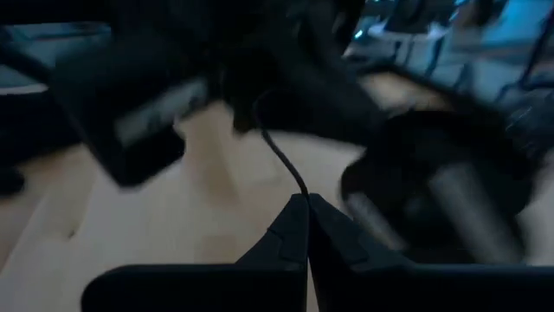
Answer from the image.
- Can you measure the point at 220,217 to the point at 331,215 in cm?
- 16.4 cm
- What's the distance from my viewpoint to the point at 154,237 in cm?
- 21.6 cm
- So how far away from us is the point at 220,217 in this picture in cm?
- 23.2 cm
